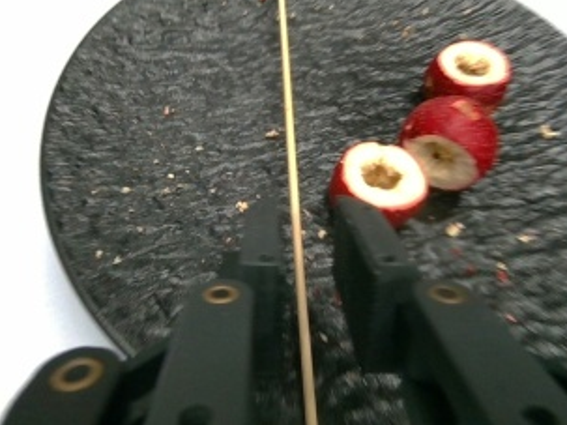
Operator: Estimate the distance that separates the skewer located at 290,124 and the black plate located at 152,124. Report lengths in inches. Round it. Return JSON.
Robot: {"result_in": 2}
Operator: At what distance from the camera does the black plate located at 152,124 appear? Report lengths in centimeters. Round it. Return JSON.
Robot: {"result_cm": 14}
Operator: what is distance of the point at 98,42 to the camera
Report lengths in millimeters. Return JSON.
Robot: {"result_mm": 144}
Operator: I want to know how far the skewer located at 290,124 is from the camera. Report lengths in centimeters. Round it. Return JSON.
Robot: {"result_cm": 15}
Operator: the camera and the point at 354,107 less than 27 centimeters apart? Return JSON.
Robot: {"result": true}
